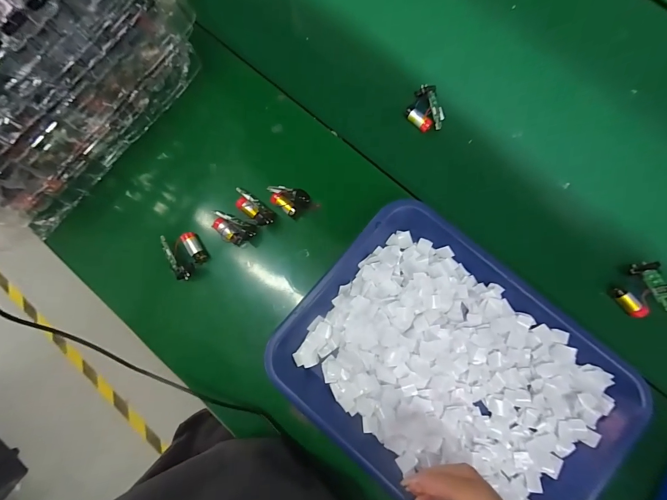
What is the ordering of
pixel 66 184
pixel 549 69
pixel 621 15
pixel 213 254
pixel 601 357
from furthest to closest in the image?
pixel 213 254 > pixel 549 69 > pixel 621 15 > pixel 66 184 > pixel 601 357

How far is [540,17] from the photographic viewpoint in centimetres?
50.8

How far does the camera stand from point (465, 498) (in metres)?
0.237

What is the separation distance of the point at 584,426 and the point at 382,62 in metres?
0.596

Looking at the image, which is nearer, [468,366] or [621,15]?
[468,366]

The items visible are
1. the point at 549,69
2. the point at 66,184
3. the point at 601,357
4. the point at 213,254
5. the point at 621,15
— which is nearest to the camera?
the point at 601,357

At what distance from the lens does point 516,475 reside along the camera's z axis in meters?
0.338

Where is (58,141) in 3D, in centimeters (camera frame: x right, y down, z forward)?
(-29.5, -11.6, 34.2)

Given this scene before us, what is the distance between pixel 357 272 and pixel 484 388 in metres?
0.185

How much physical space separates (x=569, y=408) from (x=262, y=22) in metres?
0.689

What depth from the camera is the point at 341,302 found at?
1.186ft

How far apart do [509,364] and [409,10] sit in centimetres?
54.9

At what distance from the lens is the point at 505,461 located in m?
0.339

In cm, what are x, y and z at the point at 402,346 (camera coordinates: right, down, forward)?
(7.3, 10.3, 34.1)

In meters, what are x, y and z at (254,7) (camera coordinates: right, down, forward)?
(-0.128, -0.394, 0.519)

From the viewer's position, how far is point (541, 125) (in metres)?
0.572

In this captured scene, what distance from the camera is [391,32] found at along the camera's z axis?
1.788ft

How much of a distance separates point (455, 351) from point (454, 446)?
3.86 inches

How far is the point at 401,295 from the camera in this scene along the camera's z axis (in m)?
0.357

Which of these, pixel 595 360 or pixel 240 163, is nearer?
pixel 595 360

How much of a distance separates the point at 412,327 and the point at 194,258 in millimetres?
264

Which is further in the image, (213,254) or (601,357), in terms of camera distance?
(213,254)

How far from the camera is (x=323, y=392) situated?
349 millimetres
